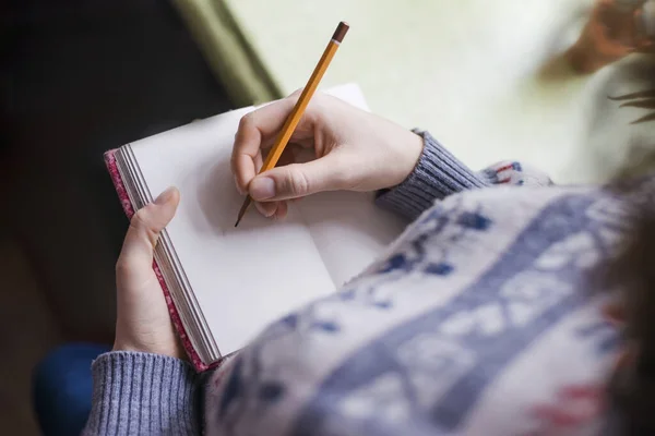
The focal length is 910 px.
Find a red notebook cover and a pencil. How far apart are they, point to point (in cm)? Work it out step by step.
Red notebook cover: pixel (155, 267), depth ≈ 61.9 cm
Pencil: pixel (300, 106), depth ≈ 61.8 cm
Offset across the image ≈ 14.7 cm
Depth offset = 61.9 − 61.8 = 0.1 cm
Total distance = √(offset across the image² + depth offset²) = √(14.7² + 0.1²) = 14.7 cm
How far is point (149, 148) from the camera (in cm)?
62.1
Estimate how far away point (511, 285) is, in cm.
46.0
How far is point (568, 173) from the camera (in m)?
0.701
